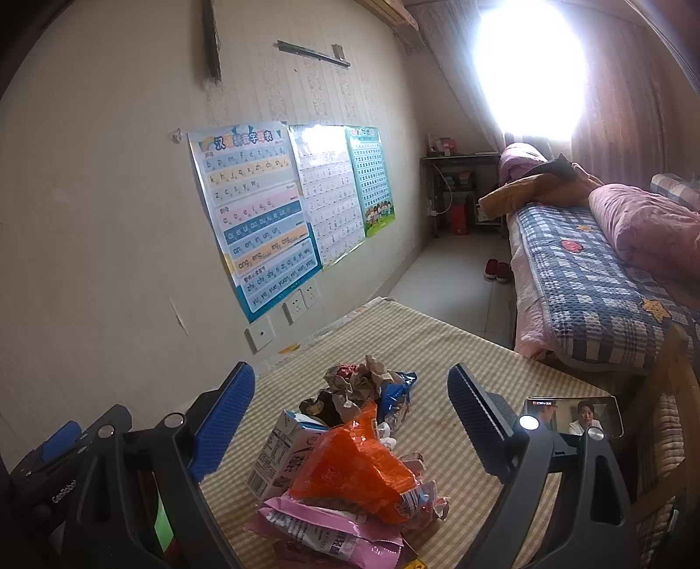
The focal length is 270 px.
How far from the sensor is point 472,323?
3.875 feet

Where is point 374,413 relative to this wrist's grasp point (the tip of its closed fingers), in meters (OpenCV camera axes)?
(0.022, 0.076, 0.109)

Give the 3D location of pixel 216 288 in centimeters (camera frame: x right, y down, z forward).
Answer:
(-36.4, -1.9, 67.1)

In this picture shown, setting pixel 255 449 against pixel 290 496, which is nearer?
pixel 290 496

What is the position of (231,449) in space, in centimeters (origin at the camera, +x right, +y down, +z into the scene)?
(-17.8, 23.2, 32.7)

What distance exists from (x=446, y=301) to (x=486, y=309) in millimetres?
234

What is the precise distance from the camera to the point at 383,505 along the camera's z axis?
16.3cm

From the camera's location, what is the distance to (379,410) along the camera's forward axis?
1.011 ft

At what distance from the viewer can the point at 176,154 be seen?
1.652ft

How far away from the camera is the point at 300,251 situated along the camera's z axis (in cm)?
94.6

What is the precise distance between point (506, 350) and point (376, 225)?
1141 mm

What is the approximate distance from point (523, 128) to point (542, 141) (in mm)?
214

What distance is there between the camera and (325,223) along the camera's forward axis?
3.473 ft

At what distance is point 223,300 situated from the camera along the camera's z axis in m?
0.69

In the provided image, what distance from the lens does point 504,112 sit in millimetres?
1742

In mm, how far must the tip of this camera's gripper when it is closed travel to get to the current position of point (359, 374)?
210

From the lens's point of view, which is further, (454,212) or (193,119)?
(454,212)

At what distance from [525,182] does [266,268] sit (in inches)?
51.86

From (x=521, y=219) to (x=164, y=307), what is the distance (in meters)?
1.33

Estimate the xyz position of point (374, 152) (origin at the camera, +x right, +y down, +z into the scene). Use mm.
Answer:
(137, -796, 1354)

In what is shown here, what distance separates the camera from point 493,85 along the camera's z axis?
1.62 metres

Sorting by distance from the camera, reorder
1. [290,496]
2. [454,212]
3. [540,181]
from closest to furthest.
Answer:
[290,496] → [540,181] → [454,212]

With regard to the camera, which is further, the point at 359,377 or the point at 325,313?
the point at 325,313

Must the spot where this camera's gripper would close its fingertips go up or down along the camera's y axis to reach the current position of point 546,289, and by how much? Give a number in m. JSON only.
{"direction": "up", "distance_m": 0.048}

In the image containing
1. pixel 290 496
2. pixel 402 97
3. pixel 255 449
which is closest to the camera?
pixel 290 496

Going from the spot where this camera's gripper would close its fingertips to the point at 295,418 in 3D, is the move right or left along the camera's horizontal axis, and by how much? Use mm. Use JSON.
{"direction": "left", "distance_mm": 58}

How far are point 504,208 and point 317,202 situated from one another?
96.7 cm
